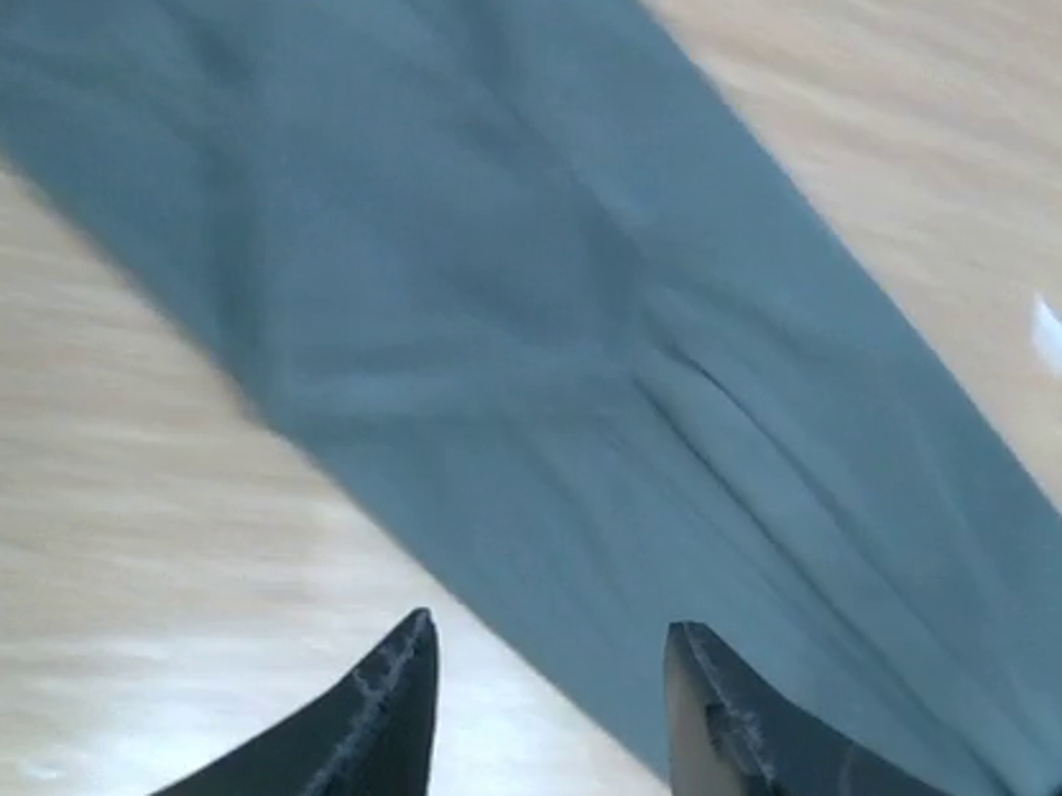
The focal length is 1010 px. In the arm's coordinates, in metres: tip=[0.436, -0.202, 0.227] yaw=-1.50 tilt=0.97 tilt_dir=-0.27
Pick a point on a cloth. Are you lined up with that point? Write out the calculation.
Cloth: pixel (386, 144)
Going straight down, the gripper lands at: (291, 584)
Offset right in the image ~ 0.029 m
Offset up in the image ~ 0.150 m
Image right, in the arm's axes = (cos(yaw), sin(yaw)) = (cos(-1.50), sin(-1.50)) = (0.071, -0.997)
Image up, in the arm's axes = (-sin(yaw), cos(yaw)) = (0.997, 0.071)
Move = offset right * image right + offset up * image up = 0.029 * (0.071, -0.997) + 0.150 * (0.997, 0.071) = (0.152, -0.018) m
New position = tip + move = (0.436, -0.202) + (0.152, -0.018) = (0.588, -0.220) m
Distance to move = sqrt(0.152**2 + (-0.018)**2) = 0.153 m
Lined up (within 0.02 m)? 0.153 >= 0.02, so no
